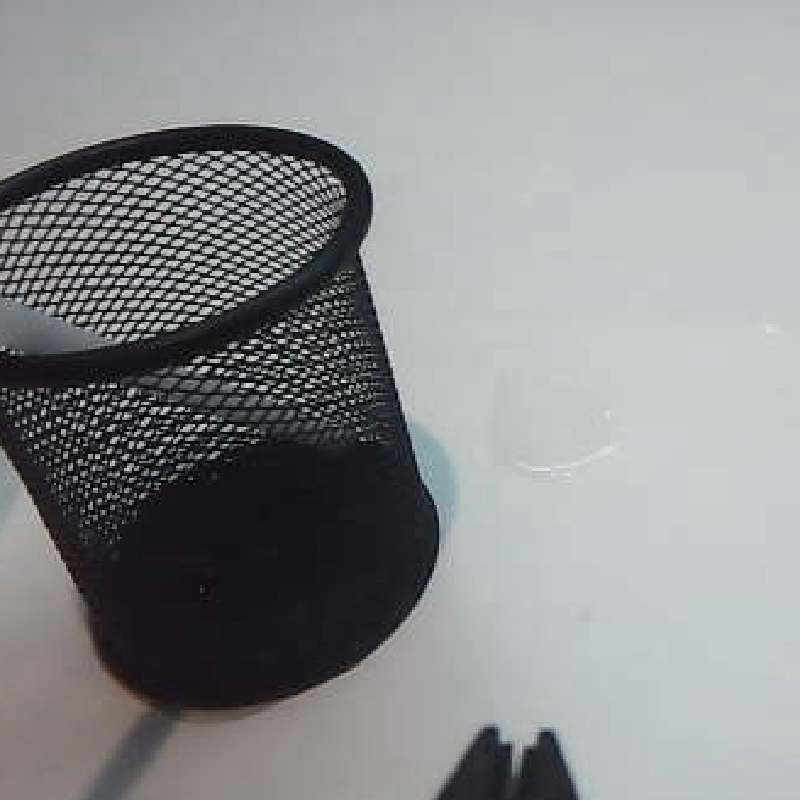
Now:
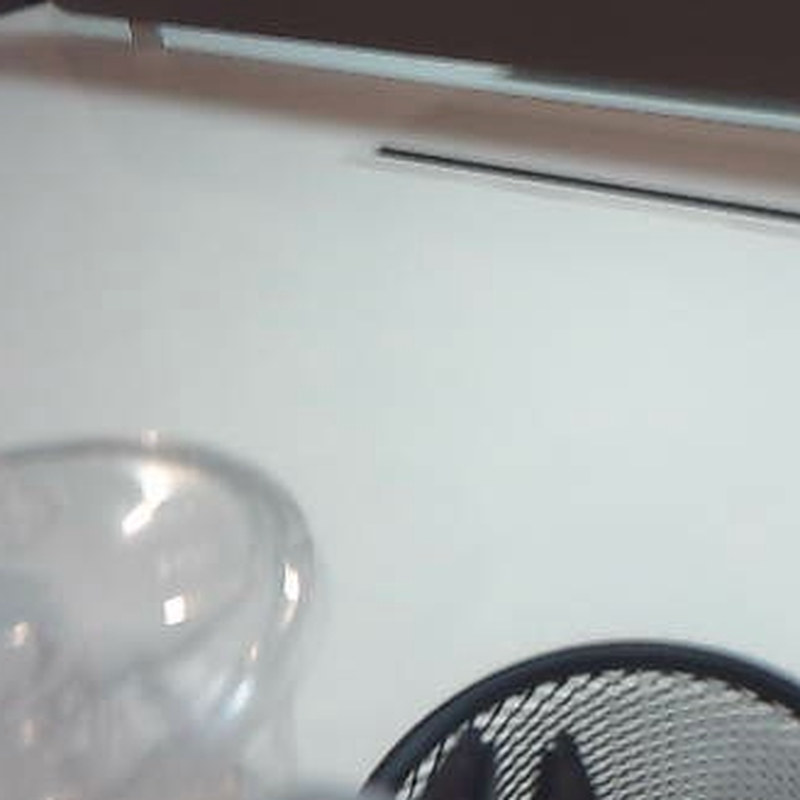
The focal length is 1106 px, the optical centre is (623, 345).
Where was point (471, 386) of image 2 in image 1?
[68, 127]
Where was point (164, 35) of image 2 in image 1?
out of view
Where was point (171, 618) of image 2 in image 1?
out of view
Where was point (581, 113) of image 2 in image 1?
out of view
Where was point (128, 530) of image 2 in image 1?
out of view
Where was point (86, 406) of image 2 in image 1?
out of view
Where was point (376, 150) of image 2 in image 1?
out of view
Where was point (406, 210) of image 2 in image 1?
[0, 4]
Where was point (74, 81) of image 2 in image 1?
out of view
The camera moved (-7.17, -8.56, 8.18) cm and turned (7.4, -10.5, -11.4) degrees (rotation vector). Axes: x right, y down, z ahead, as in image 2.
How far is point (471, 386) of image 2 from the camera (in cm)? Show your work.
Match in image 1: (68, 127)
Lens distortion: small
With the camera's turn undone = (68, 127) rotated by (-7.4, 10.5, 11.4) degrees = (345, 205)
Parallax in y = 205 - 386 = -181 px
Pixels from centre = 205 - 345 = -140 px
Depth = (focal length * move down - pixels from centre * move ahead) / parallax = (1106 * (-8.56) - (-140) * 8.18) / (-181) = (-9467.36 - (-1145.2)) / (-181) = -8322.16 / (-181) = 46.0 cm
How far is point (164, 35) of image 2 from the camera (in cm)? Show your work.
Match in image 1: out of view, so can't triangulate
Depth: about 92.1 cm
